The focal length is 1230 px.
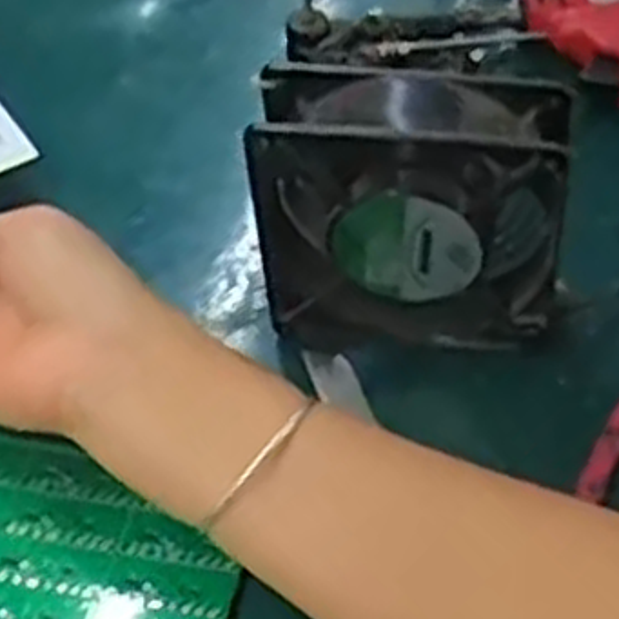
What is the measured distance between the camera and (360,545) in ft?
1.314

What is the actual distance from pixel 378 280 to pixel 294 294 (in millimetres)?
42

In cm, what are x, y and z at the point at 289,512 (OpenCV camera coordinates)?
(-0.6, 6.7, 40.9)

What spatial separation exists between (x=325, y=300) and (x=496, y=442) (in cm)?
9.8

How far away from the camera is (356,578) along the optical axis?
40.0 cm

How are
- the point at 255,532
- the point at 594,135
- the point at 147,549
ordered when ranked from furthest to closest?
the point at 594,135
the point at 147,549
the point at 255,532

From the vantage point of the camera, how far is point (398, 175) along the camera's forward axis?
49.0 centimetres

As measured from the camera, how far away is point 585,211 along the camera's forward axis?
58.0cm

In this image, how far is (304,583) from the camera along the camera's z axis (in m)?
0.408

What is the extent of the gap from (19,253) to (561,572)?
21.8 cm

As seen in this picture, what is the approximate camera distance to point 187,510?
16.64 inches

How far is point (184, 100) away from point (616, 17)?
0.231 m

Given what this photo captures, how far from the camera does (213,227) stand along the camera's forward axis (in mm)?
590

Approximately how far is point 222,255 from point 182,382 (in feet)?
0.534

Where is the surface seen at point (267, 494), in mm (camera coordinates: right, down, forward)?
(-14, 62, 412)

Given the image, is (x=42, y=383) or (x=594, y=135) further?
(x=594, y=135)

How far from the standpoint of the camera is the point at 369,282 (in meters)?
0.506

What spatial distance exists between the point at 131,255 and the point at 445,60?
0.662 feet

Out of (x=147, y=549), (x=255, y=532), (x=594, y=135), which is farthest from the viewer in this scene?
(x=594, y=135)

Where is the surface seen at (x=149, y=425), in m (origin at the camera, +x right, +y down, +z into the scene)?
(-0.053, 0.039, 0.421)

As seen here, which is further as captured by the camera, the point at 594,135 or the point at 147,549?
the point at 594,135

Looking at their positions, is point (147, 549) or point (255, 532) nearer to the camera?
point (255, 532)

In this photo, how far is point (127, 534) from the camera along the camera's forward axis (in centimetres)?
47.9
